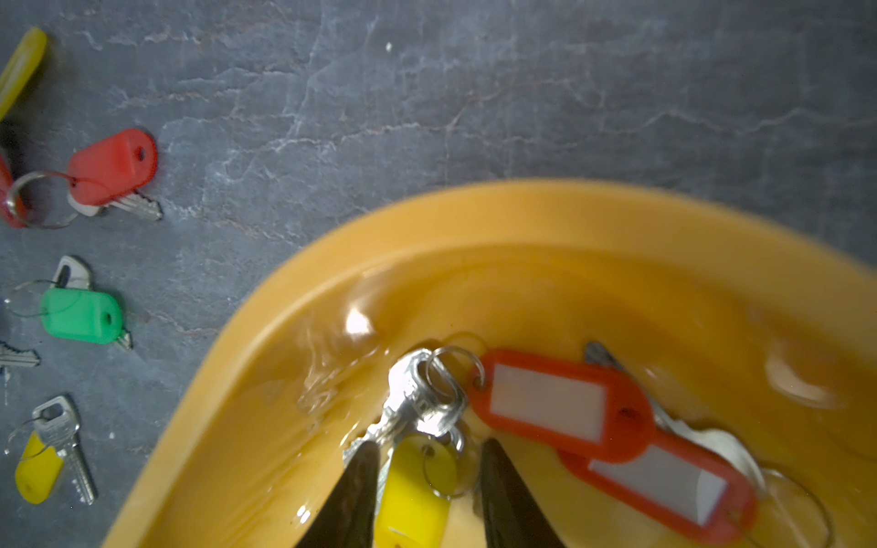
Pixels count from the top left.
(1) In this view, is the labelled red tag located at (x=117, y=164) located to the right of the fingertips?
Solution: Nope
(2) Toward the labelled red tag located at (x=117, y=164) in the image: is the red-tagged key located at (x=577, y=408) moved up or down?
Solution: up
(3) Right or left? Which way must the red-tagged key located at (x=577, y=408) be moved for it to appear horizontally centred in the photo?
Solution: left
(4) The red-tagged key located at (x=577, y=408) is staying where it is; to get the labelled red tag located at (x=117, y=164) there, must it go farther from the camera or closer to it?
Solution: closer
